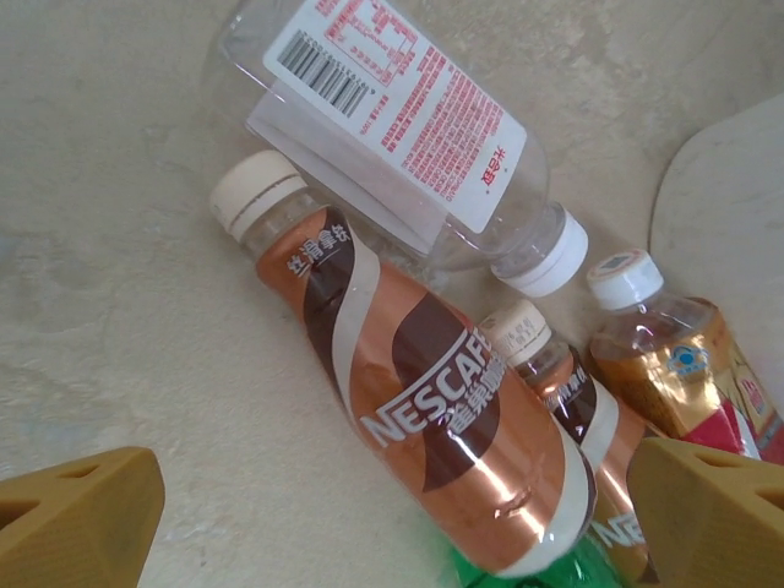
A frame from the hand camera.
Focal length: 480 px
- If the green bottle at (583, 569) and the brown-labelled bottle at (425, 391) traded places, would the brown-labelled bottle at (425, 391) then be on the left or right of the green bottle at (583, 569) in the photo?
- right
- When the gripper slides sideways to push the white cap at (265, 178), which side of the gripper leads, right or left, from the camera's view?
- left
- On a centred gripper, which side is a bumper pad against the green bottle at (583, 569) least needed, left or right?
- left
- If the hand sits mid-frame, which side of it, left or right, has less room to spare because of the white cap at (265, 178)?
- left
